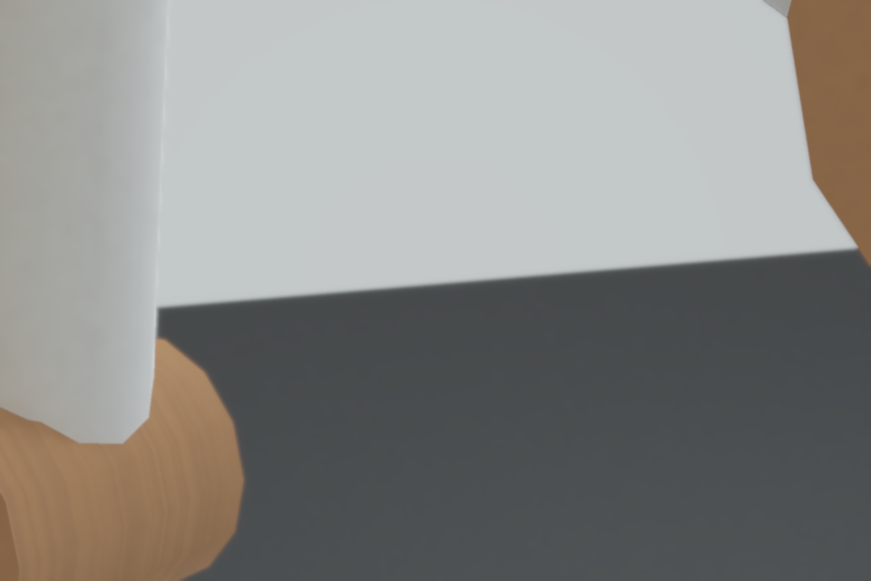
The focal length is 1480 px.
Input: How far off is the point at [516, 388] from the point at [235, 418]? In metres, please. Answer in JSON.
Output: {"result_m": 0.80}
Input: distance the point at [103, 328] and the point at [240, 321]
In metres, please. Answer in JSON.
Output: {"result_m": 4.41}
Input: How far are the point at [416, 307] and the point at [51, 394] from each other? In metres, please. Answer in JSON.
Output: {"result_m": 4.63}
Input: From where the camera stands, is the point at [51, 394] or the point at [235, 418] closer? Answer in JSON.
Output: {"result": "point at [51, 394]"}
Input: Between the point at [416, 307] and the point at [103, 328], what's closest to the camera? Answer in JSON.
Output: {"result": "point at [103, 328]"}
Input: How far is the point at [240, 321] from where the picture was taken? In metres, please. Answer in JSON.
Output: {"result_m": 4.79}
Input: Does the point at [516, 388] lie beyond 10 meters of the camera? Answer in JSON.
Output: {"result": false}
